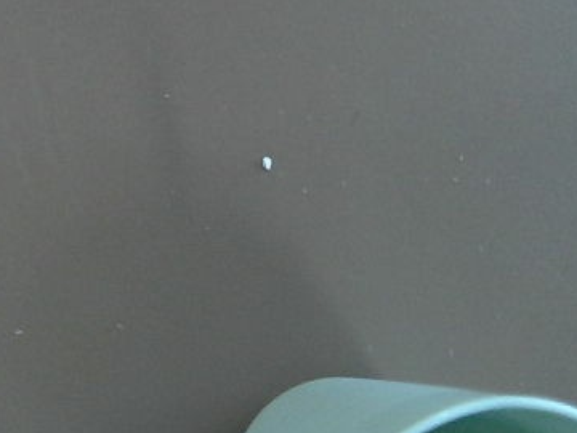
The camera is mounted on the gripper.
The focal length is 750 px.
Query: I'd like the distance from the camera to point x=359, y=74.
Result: About 21.6 cm
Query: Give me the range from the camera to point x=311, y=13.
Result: About 21.5 cm
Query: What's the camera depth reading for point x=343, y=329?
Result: About 21.3 cm
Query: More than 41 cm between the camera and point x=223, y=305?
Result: No
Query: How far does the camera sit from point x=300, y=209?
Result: About 21.2 cm
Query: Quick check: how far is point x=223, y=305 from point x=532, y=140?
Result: About 10.0 cm
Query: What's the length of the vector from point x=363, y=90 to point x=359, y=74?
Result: About 0.5 cm
